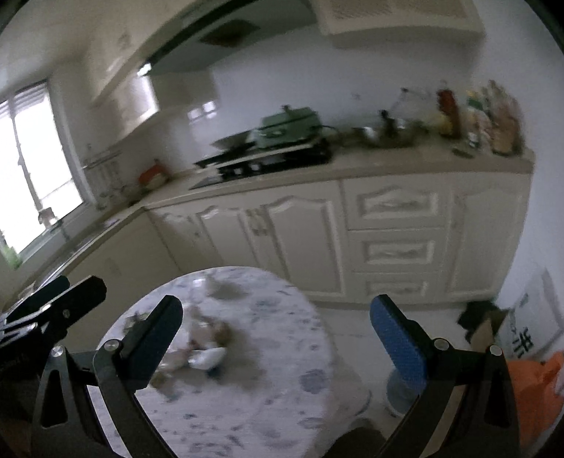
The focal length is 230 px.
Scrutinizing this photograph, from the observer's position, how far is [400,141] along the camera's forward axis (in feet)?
2.54

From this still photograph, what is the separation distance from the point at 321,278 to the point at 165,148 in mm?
1659

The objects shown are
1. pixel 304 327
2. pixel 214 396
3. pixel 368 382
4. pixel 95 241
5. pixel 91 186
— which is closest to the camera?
pixel 214 396

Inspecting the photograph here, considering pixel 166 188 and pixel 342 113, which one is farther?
pixel 166 188

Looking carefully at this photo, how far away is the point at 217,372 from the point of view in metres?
0.31

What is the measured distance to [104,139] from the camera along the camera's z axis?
4.561 ft

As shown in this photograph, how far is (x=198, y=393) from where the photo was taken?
0.910ft

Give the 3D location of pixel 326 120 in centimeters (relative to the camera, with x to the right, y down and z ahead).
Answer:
(25.7, -61.8, 117.8)

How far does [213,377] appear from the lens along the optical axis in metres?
0.30

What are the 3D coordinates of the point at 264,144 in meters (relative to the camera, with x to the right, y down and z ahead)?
(-0.072, -0.359, 0.917)

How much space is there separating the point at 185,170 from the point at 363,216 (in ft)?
5.00

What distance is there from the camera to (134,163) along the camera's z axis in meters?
1.67

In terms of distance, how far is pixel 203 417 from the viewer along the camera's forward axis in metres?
0.24

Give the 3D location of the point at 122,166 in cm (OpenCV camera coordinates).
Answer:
(-138.9, -55.5, 156.9)

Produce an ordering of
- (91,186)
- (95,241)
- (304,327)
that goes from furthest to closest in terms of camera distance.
(91,186)
(95,241)
(304,327)

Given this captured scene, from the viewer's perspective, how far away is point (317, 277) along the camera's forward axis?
1090 millimetres

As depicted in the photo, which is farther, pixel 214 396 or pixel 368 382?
pixel 368 382

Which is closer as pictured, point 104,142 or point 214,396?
point 214,396

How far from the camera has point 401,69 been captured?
0.84 m

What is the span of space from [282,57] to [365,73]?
48.4cm

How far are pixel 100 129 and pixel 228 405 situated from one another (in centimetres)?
215.1

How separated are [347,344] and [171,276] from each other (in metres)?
1.25

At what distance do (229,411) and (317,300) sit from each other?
3.263ft
